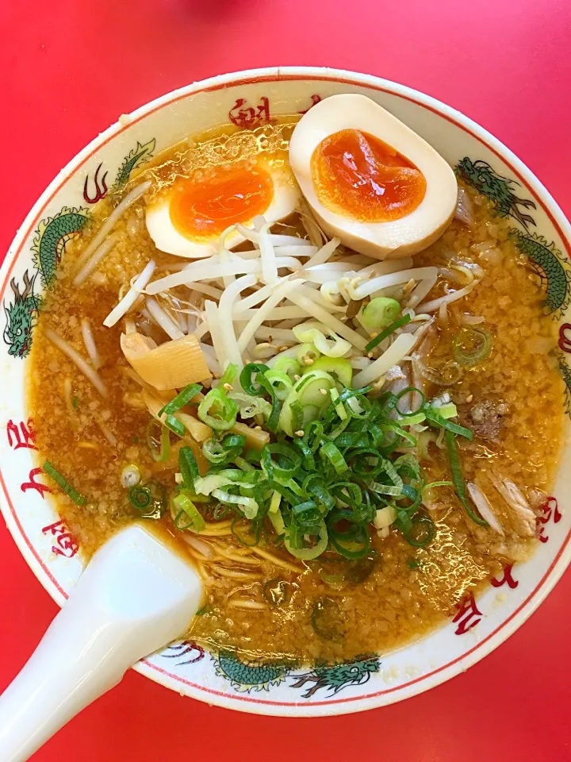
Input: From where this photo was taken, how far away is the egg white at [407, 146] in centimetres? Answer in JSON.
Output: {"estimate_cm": 24.0}
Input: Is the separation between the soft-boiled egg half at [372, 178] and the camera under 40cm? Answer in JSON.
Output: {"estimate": true}
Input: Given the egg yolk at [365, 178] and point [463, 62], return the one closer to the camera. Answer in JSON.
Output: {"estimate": "egg yolk at [365, 178]"}
